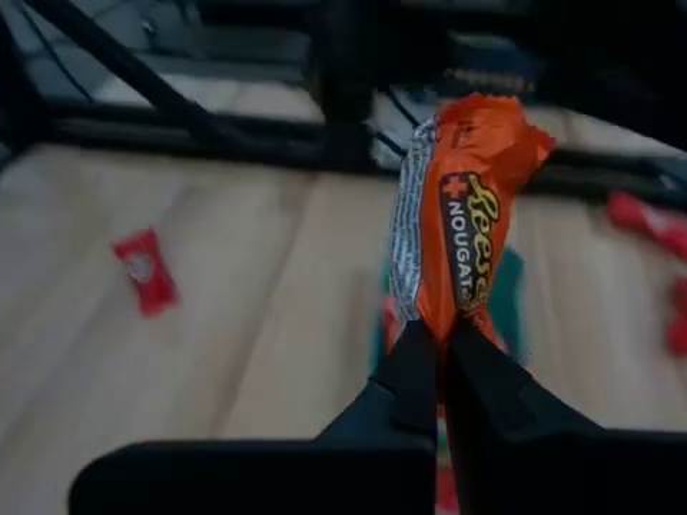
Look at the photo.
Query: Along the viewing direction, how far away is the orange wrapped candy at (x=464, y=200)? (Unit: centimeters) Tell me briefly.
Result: In camera coordinates, the orange wrapped candy at (x=464, y=200) has a depth of 10.4 centimeters.
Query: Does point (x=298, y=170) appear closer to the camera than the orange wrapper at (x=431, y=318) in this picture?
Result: nope
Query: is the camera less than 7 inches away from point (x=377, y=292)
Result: nope
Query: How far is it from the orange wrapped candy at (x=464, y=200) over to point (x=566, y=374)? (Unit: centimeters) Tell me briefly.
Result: From the orange wrapped candy at (x=464, y=200) to point (x=566, y=374) it is 28.6 centimeters.
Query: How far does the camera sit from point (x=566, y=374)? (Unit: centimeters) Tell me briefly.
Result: The distance between the lens and point (x=566, y=374) is 33.3 centimeters.
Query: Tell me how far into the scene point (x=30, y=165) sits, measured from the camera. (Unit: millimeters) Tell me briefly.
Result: From where the picture was taken, point (x=30, y=165) is about 542 millimeters away.
